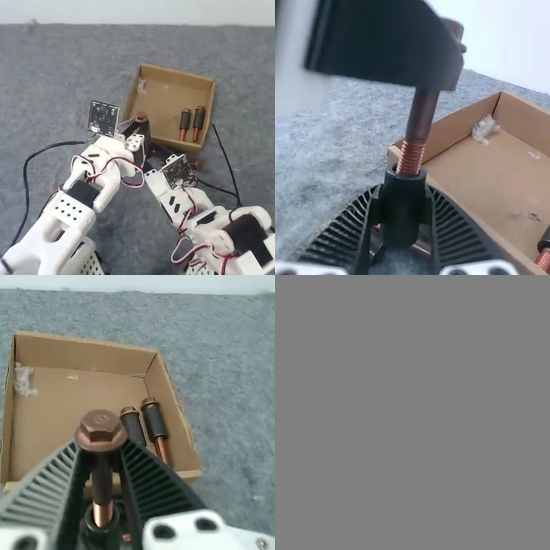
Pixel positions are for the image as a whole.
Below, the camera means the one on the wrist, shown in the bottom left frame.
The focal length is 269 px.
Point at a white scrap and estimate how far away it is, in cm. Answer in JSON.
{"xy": [24, 379], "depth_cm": 26.6}
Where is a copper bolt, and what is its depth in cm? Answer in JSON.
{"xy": [101, 433], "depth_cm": 10.2}
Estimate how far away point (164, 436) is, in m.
0.27
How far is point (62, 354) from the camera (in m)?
0.29
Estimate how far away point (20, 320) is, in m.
0.35
